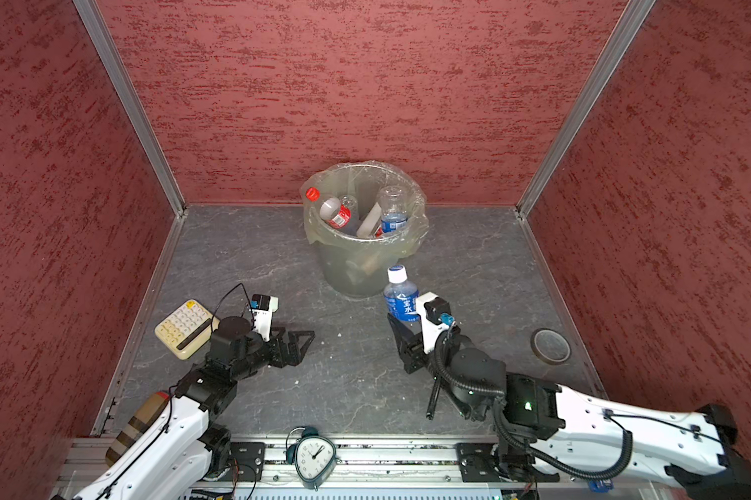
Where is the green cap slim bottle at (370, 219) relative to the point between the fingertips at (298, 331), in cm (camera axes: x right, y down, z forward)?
17.7, -26.3, 12.8
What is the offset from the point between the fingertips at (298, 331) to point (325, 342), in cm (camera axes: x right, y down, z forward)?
5.8, 5.6, 11.1
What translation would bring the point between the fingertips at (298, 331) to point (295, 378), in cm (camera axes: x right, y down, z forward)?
-1.3, 12.7, 5.1
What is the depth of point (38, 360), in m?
0.688
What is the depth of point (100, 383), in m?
0.877
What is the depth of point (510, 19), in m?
0.809
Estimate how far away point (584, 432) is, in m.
0.478
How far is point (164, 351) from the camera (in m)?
0.920
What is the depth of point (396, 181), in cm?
92.3
